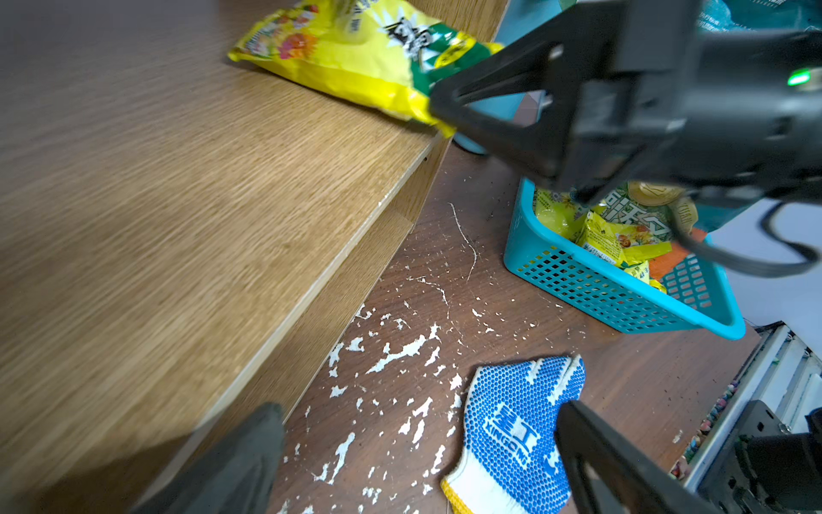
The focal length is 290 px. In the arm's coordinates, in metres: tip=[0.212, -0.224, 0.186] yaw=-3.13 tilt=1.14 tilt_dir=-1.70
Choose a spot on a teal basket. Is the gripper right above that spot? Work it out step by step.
Teal basket: at (543, 258)
Where the gripper would land: (347, 458)
Error right in the picture ≈ 0.189 m
Error up in the picture ≈ 0.177 m
Picture right, in the arm's axes = (cos(yaw), sin(yaw)) = (cos(-3.13), sin(-3.13)) = (-1.000, -0.012)
Picture up, in the arm's axes = (-sin(yaw), cos(yaw)) = (0.012, -1.000)
Move = error right × picture right + error up × picture up = 0.189 × (-1.000, -0.012) + 0.177 × (0.012, -1.000) = (-0.187, -0.179) m
New position = tip + move = (0.212, -0.224) + (-0.187, -0.179) = (0.025, -0.403) m
Length of the move = √((-0.187)² + (-0.179)²) = 0.259 m
Lined up (within 0.02 m)? 0.259 ≥ 0.02, so no
